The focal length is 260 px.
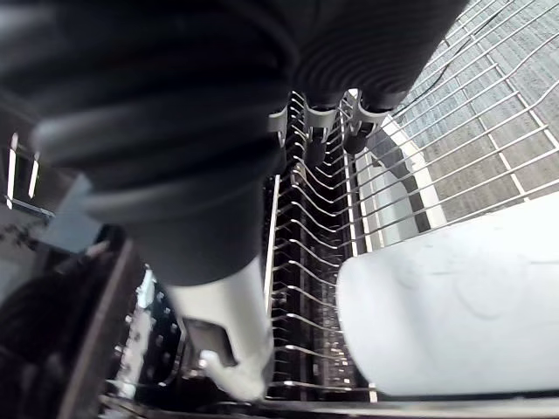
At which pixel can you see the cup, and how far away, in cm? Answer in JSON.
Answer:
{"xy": [437, 297], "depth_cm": 10.9}

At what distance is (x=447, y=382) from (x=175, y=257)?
0.122 m

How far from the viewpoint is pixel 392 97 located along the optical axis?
98 mm

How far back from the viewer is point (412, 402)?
122 millimetres

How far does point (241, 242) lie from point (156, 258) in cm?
2.1

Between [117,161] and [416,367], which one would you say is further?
[416,367]

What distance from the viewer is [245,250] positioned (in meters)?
0.068

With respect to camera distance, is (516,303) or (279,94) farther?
(516,303)

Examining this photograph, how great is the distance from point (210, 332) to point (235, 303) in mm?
11

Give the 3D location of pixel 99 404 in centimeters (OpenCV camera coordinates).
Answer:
(-9.0, 9.5, 13.5)

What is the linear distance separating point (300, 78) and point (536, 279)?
107 mm

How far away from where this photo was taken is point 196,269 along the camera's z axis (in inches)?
2.51

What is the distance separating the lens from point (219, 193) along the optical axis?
56 millimetres

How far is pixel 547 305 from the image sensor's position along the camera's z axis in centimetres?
9.0

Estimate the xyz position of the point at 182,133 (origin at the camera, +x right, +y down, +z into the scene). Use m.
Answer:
(-0.017, -0.016, 0.050)

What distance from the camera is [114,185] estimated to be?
0.179ft

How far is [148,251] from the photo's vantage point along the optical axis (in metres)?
0.063

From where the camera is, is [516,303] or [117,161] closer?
[117,161]
